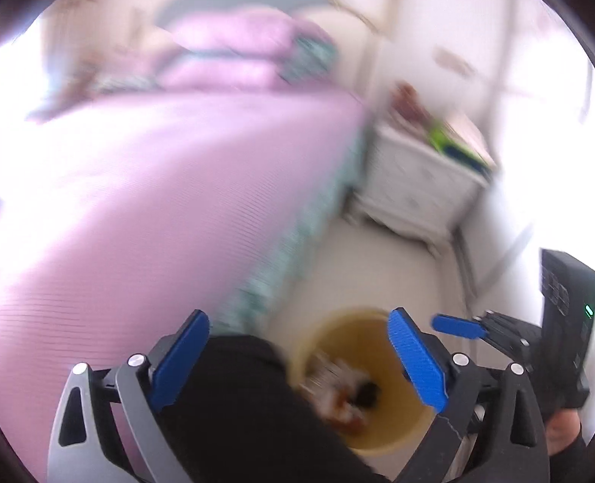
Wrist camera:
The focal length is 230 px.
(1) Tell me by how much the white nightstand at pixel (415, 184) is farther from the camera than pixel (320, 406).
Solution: 373 mm
